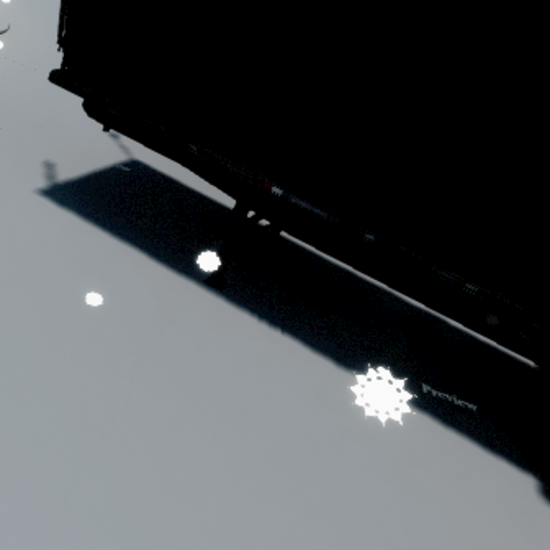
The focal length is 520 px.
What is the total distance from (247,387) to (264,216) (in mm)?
1978

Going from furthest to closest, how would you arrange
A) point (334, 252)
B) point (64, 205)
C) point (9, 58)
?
1. point (9, 58)
2. point (64, 205)
3. point (334, 252)

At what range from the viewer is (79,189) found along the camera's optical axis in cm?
693

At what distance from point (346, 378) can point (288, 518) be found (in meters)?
1.97

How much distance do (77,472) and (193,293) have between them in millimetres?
2689

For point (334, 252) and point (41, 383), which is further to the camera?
point (334, 252)

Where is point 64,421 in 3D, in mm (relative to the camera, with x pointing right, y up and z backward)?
(-1654, -1153, -3818)

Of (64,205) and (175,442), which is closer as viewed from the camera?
(175,442)

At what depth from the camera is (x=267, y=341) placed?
5648mm

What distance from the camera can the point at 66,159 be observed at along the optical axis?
7497 mm

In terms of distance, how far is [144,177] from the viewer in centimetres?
792

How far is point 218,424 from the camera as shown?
439cm

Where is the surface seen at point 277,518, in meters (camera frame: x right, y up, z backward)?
(0.01, -1.86, -3.84)

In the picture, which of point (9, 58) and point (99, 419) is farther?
point (9, 58)

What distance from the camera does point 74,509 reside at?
328cm

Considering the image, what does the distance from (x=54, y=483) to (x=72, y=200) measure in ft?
13.7

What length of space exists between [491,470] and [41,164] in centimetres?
663

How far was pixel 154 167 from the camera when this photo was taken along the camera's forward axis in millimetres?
8314

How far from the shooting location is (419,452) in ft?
16.6

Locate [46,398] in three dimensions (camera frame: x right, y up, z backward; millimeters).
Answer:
(-1846, -1001, -3928)

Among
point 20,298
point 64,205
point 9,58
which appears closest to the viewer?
point 20,298

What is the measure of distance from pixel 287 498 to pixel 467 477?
6.46 ft

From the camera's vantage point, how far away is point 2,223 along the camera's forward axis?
5674 millimetres
